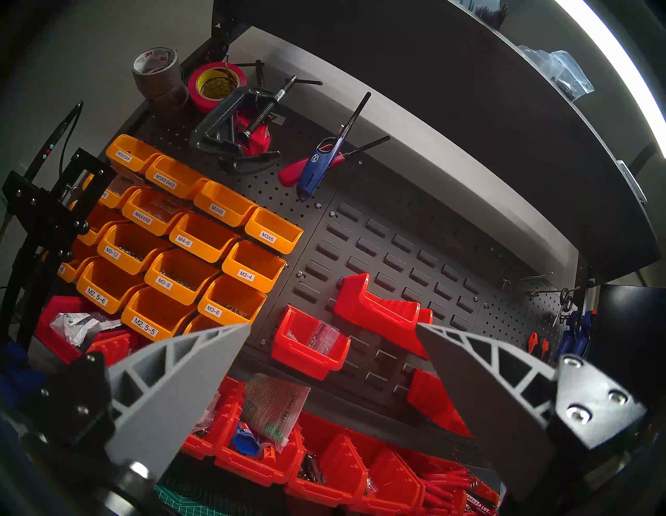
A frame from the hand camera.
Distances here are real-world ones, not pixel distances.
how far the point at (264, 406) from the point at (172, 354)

38.6 centimeters

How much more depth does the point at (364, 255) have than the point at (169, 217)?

13.2 centimeters

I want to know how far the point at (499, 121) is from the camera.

53.3 centimeters

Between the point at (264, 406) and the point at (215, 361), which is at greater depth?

the point at (264, 406)

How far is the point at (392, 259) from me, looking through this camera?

57.5 centimeters

